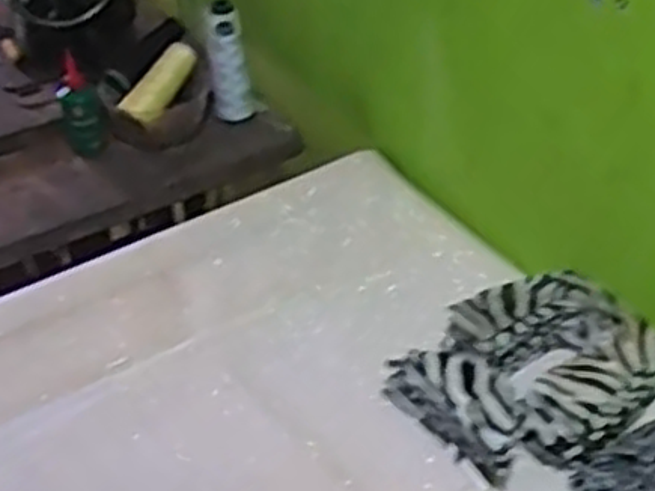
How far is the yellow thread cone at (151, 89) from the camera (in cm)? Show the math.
Edges: (194, 49), (131, 118)
True size ≈ 10.5 cm
Size in the image = √((194 - 131)² + (118 - 49)²) = 93 px
Focal length ≈ 1000 px
Depth = focal length · true size / size in the image = 1000 · 10.5 / 93 = 112.9 cm
